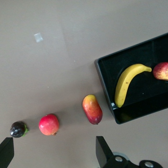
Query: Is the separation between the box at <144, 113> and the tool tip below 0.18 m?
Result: No
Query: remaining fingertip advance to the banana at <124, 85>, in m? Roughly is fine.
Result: 0.36 m
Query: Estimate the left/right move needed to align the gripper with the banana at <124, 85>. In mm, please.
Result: Right by 232 mm
